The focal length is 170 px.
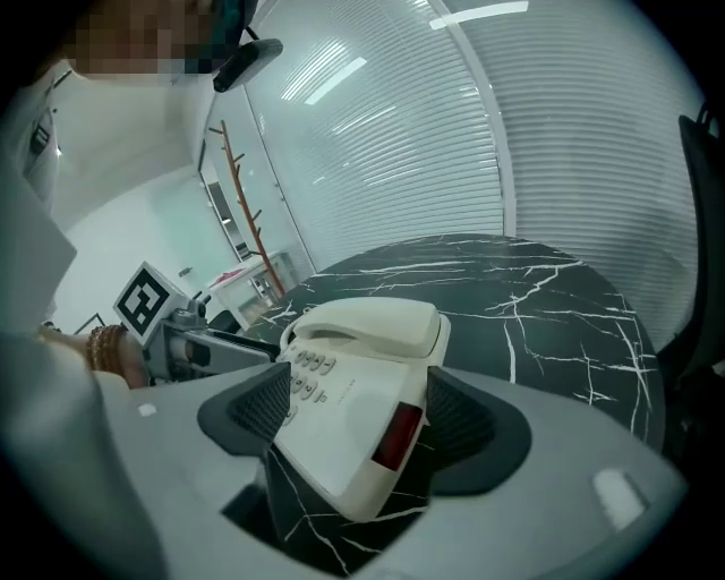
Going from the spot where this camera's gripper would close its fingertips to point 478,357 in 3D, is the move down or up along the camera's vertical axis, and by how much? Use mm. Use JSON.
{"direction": "down", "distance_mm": 32}

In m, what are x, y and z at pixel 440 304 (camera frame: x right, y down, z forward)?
(0.133, 0.032, 0.275)

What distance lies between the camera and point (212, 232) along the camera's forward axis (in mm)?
1958

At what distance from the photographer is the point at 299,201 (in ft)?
2.83

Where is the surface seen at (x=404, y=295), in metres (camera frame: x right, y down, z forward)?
(0.088, 0.020, 0.342)

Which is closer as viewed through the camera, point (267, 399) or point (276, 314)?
point (267, 399)

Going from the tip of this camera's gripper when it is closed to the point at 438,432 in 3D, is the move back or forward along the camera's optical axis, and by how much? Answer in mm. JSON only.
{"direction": "back", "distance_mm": 41}

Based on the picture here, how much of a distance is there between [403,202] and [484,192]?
271 millimetres

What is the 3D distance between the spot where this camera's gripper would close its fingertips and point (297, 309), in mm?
350

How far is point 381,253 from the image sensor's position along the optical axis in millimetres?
597

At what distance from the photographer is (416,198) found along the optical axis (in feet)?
1.78

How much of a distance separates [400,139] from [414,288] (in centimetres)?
50.1

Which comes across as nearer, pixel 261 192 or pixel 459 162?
pixel 459 162

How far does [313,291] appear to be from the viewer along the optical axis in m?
0.50

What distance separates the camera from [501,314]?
0.20 meters

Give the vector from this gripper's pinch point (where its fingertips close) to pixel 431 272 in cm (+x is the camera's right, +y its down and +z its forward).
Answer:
(16.4, -8.2, 26.7)

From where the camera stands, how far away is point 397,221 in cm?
62.9

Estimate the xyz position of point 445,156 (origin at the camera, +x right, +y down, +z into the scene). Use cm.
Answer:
(25.3, -38.8, 41.6)

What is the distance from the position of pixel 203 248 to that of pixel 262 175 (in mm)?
1903

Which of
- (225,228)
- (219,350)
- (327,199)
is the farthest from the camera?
(225,228)

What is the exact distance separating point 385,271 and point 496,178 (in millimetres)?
424

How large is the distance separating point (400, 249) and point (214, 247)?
8.968ft

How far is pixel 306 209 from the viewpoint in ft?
2.85

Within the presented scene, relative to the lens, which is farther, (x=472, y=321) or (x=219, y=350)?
(x=472, y=321)

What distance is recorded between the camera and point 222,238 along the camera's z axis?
2081 mm

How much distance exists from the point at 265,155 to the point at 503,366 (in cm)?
131.8

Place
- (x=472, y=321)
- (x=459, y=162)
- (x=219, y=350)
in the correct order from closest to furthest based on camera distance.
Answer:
1. (x=219, y=350)
2. (x=472, y=321)
3. (x=459, y=162)
